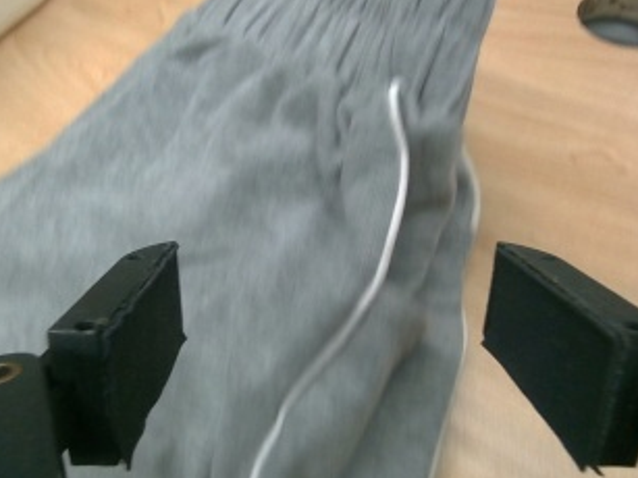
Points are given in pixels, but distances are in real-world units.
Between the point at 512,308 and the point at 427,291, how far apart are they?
2.99 inches

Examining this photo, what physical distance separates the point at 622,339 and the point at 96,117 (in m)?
0.234

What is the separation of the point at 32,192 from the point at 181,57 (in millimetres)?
101

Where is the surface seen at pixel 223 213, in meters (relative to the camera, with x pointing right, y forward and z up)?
(-0.039, 0.180, 0.010)

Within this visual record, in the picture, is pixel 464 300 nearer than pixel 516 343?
No

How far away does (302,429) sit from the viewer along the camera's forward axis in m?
0.123

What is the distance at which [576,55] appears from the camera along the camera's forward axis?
0.738ft

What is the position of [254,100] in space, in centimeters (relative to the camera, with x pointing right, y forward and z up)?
(-3.0, 20.8, 6.4)

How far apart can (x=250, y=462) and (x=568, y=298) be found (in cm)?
9.0

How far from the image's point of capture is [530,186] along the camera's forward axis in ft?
0.625

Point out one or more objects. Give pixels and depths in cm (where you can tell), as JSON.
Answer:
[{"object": "gathered waistband", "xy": [356, 23]}, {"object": "shorts", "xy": [200, 200], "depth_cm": 18.3}]

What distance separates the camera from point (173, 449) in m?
0.130

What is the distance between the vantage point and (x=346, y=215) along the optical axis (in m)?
0.171

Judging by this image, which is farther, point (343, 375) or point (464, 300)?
point (464, 300)

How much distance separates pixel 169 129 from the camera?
21.2 cm

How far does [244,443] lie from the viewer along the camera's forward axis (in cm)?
12.4

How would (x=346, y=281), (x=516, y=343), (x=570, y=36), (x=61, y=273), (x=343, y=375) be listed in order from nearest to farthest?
(x=516, y=343)
(x=343, y=375)
(x=346, y=281)
(x=61, y=273)
(x=570, y=36)

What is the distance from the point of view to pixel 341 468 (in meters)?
0.127
